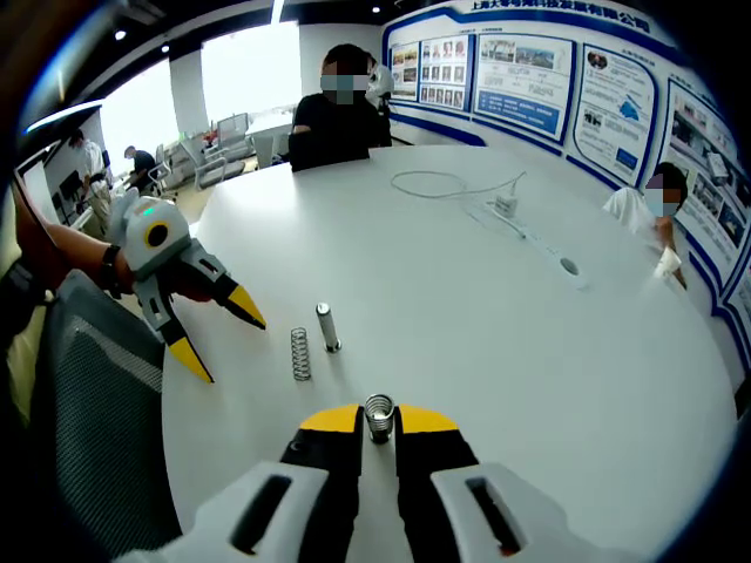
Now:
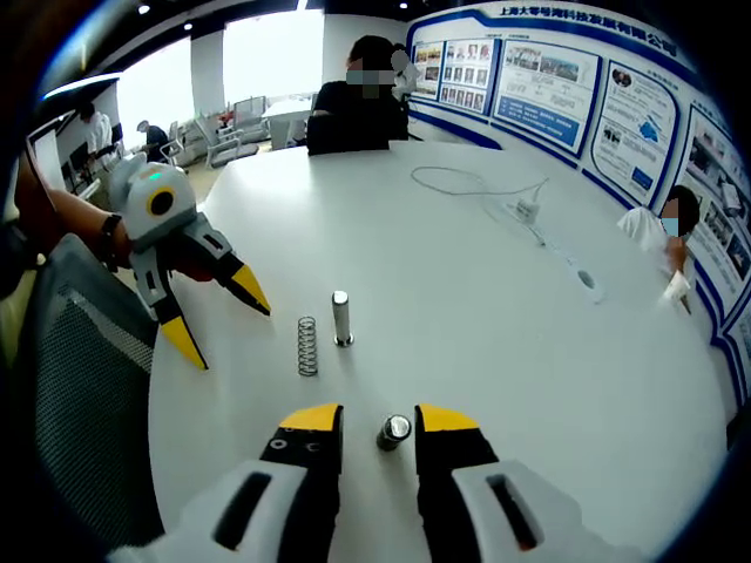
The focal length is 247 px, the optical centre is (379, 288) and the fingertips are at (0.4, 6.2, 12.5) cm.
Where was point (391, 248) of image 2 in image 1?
[374, 256]
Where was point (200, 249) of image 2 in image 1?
[196, 273]
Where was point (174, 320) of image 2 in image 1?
[179, 341]
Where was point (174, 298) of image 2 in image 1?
[177, 320]
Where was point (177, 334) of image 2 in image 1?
[183, 353]
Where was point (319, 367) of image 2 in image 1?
[312, 372]
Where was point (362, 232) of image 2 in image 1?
[346, 243]
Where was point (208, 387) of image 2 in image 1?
[215, 398]
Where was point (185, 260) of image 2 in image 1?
[184, 284]
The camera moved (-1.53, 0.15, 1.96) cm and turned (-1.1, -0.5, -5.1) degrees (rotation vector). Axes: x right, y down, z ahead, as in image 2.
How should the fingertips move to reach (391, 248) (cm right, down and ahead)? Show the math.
Match in image 1: (374, 256)
Lens distortion: small
Corrected for the turn = (374, 256) rotated by (1.1, 0.5, 5.1) degrees = (379, 251)
Disparity in x = 379 − 391 = -12 px
Pixels from centre = 379 − 379 = 0 px
Depth = (focal length × move right − pixels from centre × move ahead) / disparity = (247 × (-1.53) − 0 × 1.96) / (-12) = (-377.91 − 0) / (-12) = -377.91 / (-12) = 31.5 cm
Right of the camera ≈ 1.5 cm
Down from the camera ≈ -5.3 cm
Offset = (right, down, depth) − fingertips = (1.5, -5.3, 31.5) − (0.4, 6.2, 12.5) = (1.1, -11.5, 19.0) cm
Between the fingers? no
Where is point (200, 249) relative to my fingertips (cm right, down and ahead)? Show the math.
Match in image 1: (196, 273)
Lens distortion: too large to triangulate
Depth by eye ≈ 18.3 cm
Right of the camera ≈ -16.7 cm
Down from the camera ≈ -3.7 cm
Offset = (right, down, depth) − fingertips = (-16.7, -3.7, 18.3) − (0.4, 6.2, 12.5) = (-17.1, -9.9, 5.8) cm
Between the fingers? no
